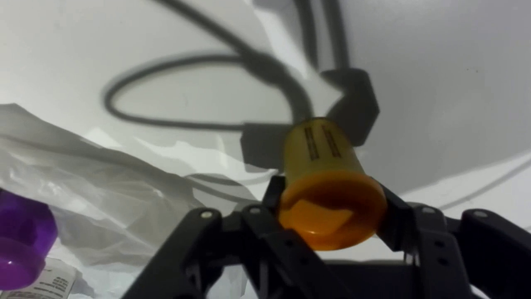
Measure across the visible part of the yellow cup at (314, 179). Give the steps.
Actual size ~ 7.0 cm
Edges: (286, 137), (356, 244)
Size in the image = sqrt((356 - 286)**2 + (244 - 137)**2) = 128 px
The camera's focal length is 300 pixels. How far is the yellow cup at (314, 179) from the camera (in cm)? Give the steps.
Depth = focal length * actual size / size in the image = 300 * 7.0 / 128 = 16.4 cm
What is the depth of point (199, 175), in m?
0.209
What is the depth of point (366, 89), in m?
0.165
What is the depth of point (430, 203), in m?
0.230
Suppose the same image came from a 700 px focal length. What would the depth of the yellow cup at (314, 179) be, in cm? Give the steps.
Depth = focal length * actual size / size in the image = 700 * 7.0 / 128 = 38.3 cm
